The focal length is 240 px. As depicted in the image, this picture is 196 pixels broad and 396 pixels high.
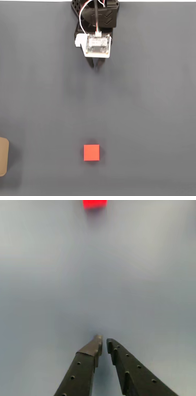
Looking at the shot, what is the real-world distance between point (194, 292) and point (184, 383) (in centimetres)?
6.6

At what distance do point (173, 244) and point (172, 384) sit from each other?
103mm

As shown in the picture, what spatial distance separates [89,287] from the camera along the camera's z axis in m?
0.165

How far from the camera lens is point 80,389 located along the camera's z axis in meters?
0.085

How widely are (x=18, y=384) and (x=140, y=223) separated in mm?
151

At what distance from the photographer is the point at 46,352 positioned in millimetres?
155

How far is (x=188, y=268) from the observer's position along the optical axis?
6.53 inches

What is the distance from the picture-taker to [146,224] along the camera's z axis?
0.176 m

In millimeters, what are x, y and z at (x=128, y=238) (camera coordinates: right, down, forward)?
(23, -45, 174)

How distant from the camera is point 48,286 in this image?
16.6 centimetres

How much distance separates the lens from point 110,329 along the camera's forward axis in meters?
0.158

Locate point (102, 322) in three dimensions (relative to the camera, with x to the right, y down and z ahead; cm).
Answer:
(0.3, 1.7, 15.9)

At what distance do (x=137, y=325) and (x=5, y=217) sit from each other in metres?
0.138

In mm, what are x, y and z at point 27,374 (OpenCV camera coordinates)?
(-48, 53, 151)

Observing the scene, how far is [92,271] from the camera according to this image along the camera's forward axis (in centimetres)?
16.8

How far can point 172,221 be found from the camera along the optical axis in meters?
0.176

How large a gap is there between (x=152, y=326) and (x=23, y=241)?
11.6 centimetres

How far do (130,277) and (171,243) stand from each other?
4.3 cm
